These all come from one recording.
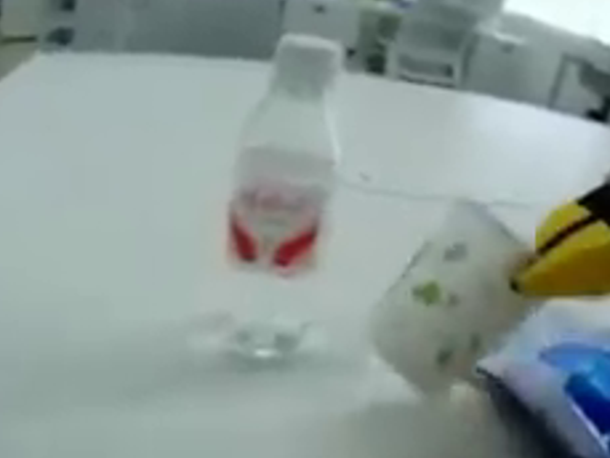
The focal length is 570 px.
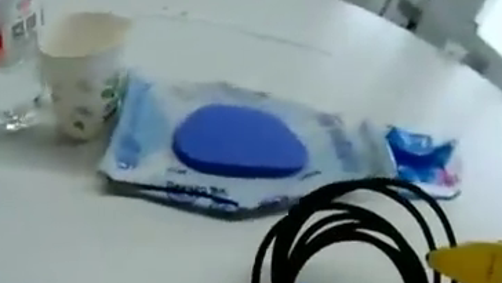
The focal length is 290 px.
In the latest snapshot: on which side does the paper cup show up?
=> left
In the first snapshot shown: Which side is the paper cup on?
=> right
